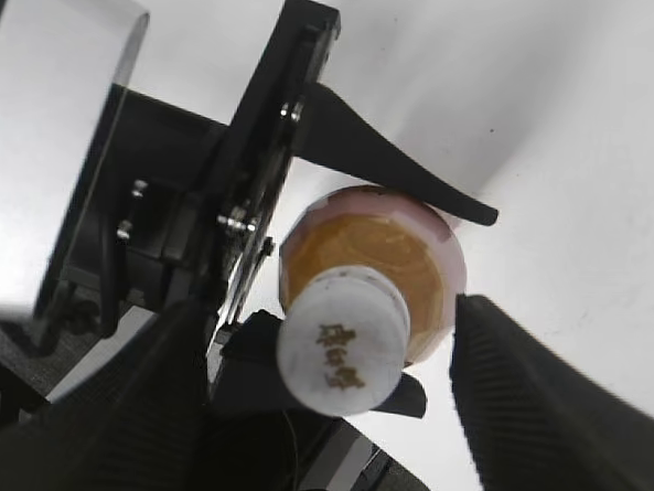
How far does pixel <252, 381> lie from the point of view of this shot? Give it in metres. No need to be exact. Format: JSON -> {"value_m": 0.16}
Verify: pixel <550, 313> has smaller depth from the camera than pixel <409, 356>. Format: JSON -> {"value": false}
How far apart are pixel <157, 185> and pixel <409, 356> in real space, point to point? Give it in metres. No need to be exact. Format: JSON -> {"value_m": 0.08}
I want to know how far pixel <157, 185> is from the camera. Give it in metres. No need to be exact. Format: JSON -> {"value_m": 0.14}
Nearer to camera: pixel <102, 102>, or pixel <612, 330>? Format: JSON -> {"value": "pixel <102, 102>"}
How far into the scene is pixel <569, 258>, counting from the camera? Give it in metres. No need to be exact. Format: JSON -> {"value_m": 0.31}
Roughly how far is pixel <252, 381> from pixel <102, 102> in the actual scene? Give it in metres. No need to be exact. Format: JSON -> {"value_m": 0.09}
